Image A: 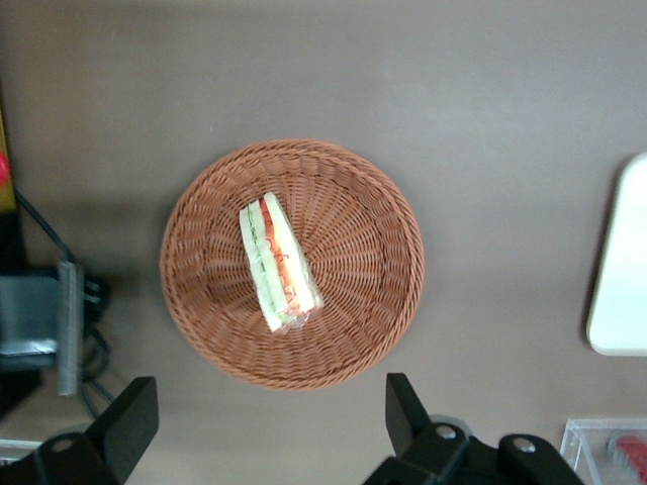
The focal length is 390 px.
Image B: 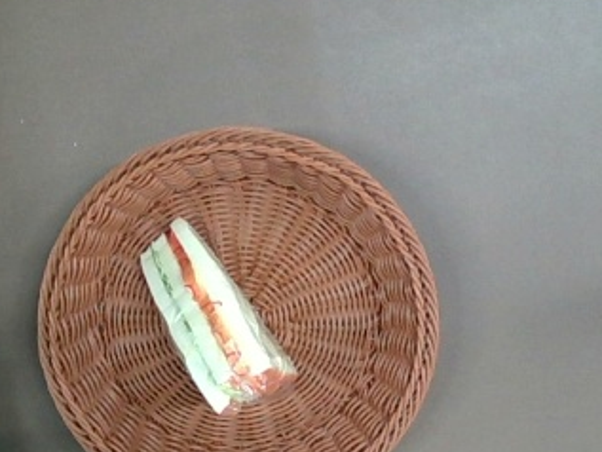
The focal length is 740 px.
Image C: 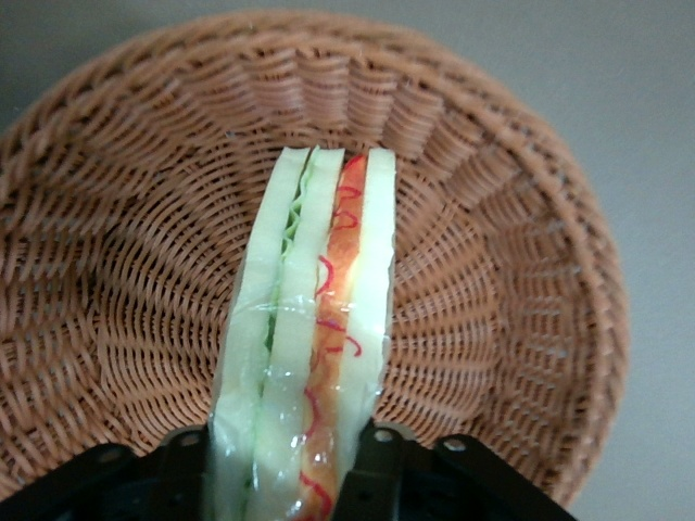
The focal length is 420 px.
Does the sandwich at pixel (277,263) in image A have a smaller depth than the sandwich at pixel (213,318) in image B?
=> yes
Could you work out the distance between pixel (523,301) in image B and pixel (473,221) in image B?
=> 7.8 centimetres
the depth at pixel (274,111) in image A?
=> 44.7 centimetres
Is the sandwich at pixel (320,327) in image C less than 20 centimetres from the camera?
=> yes
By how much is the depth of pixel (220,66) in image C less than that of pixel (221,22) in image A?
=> 26.4 centimetres
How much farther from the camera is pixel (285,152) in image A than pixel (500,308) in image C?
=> 18.3 centimetres
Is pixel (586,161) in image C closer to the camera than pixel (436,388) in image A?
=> yes
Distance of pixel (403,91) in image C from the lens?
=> 16.5 centimetres
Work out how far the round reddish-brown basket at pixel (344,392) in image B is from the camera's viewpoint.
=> 58.2 centimetres
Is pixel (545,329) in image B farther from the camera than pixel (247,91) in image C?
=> yes
